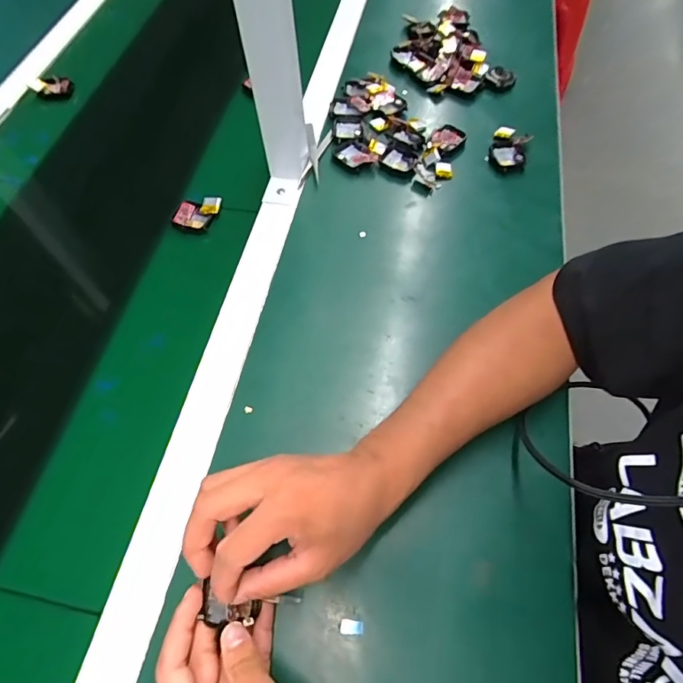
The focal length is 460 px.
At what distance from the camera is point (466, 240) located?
501 millimetres

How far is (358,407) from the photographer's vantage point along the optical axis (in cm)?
41.6

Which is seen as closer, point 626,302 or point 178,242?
point 626,302

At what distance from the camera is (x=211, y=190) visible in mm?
887

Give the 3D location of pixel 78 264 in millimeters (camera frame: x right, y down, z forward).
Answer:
(-464, -135, 818)

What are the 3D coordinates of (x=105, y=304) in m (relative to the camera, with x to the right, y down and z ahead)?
(-0.463, -0.073, 0.908)

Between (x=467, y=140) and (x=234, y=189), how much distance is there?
496 millimetres

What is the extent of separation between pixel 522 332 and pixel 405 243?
0.612 ft

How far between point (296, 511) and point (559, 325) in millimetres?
241

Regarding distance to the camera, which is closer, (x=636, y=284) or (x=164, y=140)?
(x=636, y=284)

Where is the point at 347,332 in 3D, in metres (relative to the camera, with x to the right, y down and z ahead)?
(0.006, -0.009, 0.455)

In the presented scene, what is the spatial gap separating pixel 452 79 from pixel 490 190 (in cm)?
18.7

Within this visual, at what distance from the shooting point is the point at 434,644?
13.08 inches

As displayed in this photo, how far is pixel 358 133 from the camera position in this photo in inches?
22.49

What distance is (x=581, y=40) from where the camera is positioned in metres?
1.45

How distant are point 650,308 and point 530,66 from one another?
0.50 metres

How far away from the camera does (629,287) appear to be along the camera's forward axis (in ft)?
1.02

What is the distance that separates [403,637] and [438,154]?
1.603 feet

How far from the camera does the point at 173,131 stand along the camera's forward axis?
2.615 feet

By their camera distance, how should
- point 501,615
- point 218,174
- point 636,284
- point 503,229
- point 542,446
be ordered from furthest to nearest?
point 218,174
point 503,229
point 542,446
point 501,615
point 636,284

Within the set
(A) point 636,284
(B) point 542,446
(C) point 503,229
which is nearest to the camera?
(A) point 636,284

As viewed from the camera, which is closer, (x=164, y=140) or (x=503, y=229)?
(x=503, y=229)

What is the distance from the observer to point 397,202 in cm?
53.1
